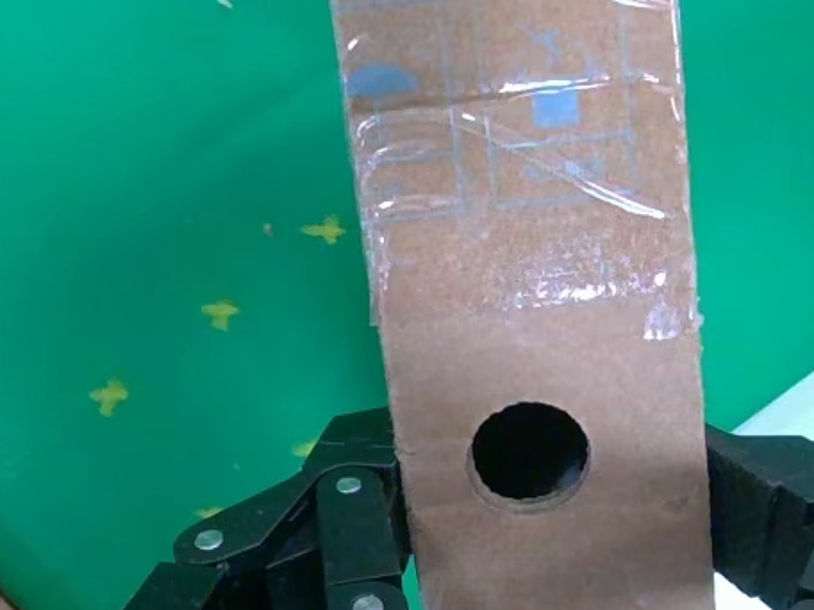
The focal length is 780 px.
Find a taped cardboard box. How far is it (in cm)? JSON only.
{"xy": [507, 36], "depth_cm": 11.8}
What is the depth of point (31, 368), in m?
0.322
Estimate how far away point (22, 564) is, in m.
0.343
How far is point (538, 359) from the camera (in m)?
0.127
